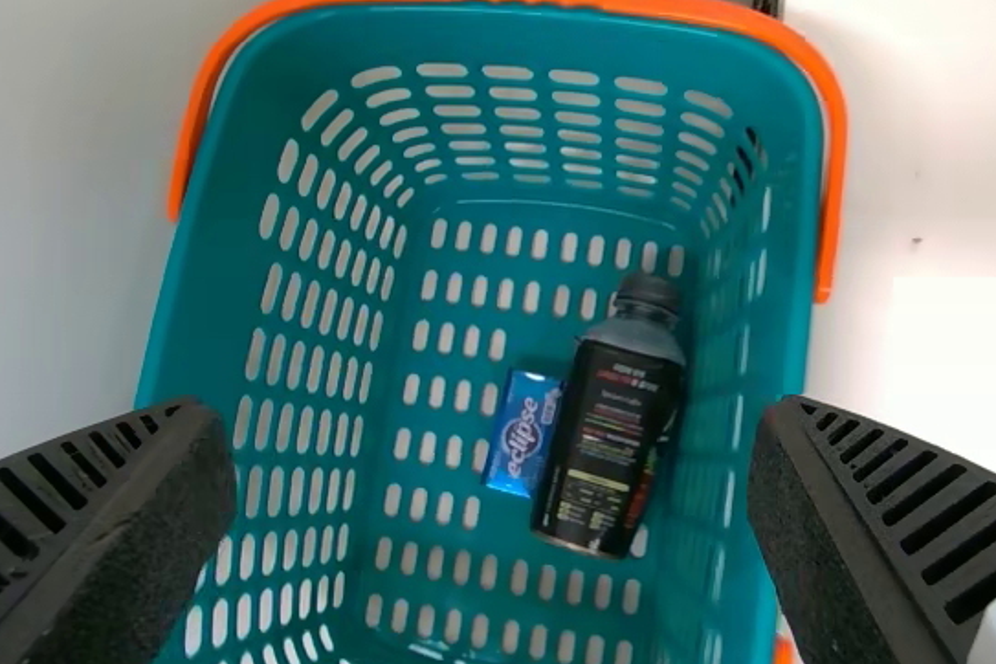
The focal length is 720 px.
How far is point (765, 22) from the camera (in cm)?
29.4
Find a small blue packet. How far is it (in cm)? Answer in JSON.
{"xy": [521, 430], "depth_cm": 44.7}
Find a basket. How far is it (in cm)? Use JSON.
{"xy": [793, 219], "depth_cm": 27.7}
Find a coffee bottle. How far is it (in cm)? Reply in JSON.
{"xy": [604, 442], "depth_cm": 39.8}
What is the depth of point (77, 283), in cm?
35.2
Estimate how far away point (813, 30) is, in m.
0.343
